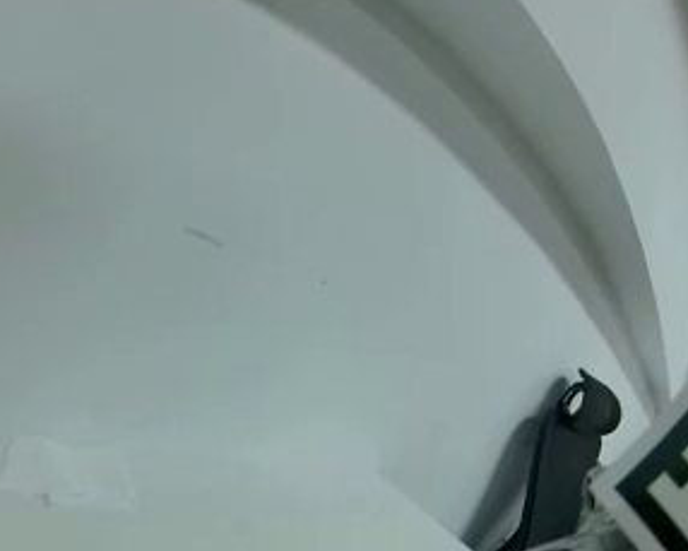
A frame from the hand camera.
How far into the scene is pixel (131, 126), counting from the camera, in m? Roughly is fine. 0.34 m.
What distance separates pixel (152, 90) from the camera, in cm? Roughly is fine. 36 cm.
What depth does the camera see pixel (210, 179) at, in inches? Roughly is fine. 16 in.
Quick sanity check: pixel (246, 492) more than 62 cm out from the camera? No.
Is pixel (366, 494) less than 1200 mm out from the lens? Yes.
